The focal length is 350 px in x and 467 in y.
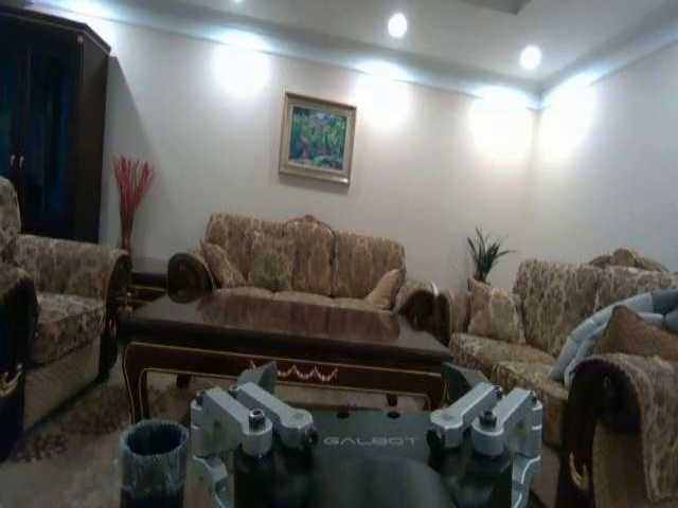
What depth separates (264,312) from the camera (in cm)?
206.2

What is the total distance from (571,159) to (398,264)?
73.91 inches

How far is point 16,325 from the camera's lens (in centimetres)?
145.6

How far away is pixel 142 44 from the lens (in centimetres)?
344.6

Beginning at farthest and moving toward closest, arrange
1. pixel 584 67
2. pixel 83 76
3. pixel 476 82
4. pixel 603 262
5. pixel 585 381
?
pixel 476 82
pixel 584 67
pixel 83 76
pixel 603 262
pixel 585 381

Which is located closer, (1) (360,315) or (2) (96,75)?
(1) (360,315)

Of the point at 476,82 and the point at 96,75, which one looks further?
the point at 476,82

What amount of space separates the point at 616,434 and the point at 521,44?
291.4cm

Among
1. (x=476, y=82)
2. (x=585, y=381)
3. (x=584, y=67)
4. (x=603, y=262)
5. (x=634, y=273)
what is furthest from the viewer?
(x=476, y=82)

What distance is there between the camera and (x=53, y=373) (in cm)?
172.5

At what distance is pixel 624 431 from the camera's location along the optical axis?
51.01 inches

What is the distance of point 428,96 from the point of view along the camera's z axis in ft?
12.59

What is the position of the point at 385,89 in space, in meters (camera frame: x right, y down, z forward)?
(0.446, -1.409, 3.775)

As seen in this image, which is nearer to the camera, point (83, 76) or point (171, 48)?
point (83, 76)

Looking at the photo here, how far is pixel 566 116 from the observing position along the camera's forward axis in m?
3.54

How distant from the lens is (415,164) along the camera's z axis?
151.18 inches

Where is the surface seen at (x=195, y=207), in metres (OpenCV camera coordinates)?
(-1.559, -0.401, 3.549)

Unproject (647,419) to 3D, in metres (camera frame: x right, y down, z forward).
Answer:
(1.099, 0.438, 1.237)

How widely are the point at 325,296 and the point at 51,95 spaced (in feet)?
9.23

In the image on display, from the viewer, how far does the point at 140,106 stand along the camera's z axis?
11.342ft

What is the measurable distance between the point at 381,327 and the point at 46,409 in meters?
1.82

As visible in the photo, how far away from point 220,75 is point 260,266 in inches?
63.55

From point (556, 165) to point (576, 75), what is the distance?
2.215ft
